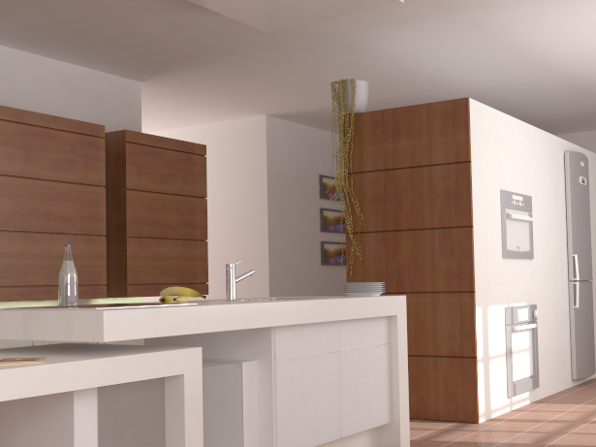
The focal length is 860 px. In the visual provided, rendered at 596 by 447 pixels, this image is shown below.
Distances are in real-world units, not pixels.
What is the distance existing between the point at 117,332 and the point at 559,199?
487 cm

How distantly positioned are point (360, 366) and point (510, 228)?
210 centimetres

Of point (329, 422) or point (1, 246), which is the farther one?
point (1, 246)

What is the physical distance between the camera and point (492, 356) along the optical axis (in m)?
5.43

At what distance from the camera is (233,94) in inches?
291

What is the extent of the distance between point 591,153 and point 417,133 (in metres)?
2.90

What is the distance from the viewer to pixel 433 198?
5.41m

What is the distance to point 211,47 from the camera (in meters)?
5.93

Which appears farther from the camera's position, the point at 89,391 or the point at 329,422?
the point at 329,422

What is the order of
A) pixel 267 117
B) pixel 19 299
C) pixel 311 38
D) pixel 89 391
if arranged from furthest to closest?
pixel 267 117 → pixel 311 38 → pixel 19 299 → pixel 89 391

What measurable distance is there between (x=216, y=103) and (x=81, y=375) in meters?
5.26

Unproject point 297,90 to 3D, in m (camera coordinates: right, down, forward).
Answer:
(-0.01, -1.12, 7.28)

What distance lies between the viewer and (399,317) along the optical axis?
14.6 ft

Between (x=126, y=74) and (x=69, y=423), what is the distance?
14.0 feet

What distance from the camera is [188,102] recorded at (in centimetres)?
766

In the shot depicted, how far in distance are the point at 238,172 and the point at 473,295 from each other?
12.2 feet

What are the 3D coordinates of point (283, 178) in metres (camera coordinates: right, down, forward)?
(-0.14, -0.44, 8.49)

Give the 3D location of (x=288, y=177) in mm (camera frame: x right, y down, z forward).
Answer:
(-95, -452, 8558)

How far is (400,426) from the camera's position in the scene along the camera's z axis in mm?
4394

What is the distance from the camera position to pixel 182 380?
10.1ft

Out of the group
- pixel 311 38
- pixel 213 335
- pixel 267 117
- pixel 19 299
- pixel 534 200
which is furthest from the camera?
pixel 267 117

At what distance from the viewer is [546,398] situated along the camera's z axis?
623cm

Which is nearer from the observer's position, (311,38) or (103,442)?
(103,442)
